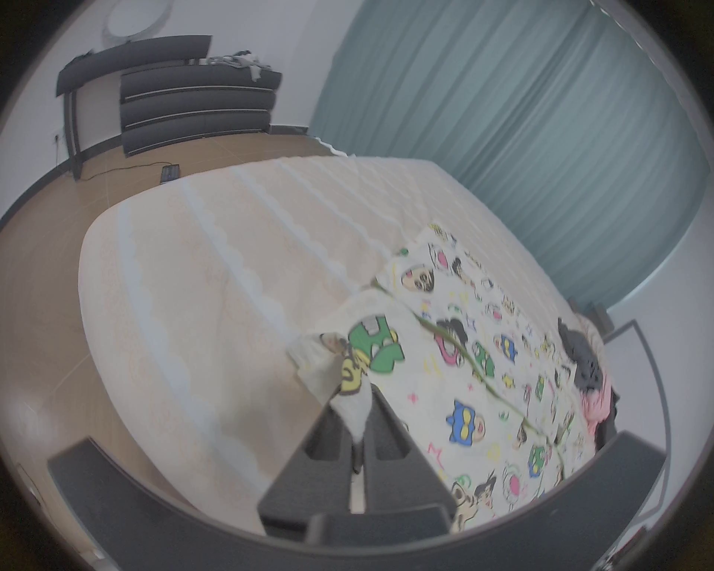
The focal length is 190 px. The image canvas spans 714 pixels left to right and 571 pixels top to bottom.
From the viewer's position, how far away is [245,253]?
153 mm

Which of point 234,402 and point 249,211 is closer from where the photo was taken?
point 234,402

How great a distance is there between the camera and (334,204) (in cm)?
25.9

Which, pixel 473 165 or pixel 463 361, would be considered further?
pixel 473 165

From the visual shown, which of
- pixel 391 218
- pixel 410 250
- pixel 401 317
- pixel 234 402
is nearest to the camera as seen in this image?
pixel 234 402

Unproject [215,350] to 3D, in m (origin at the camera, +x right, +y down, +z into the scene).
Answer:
(-0.089, 0.042, 0.102)

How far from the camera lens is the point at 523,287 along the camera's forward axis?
453 mm

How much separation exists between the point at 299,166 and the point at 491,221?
89.6cm

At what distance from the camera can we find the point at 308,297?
15.7 centimetres

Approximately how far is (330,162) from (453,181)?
0.879 metres

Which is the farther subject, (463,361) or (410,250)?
(410,250)

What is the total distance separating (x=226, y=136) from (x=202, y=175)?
1.653 metres

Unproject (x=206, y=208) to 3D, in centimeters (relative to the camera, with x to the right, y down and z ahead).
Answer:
(-15.4, -7.9, 16.0)

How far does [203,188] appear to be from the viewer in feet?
0.566

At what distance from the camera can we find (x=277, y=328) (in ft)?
0.428

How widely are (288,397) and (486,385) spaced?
0.202 metres

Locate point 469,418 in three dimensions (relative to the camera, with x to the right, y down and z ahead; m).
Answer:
(0.106, 0.124, 0.140)

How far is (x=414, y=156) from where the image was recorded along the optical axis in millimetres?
1352

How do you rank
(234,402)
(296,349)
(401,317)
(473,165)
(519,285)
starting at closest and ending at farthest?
(234,402) → (296,349) → (401,317) → (519,285) → (473,165)

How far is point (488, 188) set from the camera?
1159 mm

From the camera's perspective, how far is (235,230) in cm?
16.2

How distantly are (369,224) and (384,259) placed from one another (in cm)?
6.5

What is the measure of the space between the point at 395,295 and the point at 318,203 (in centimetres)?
15.9
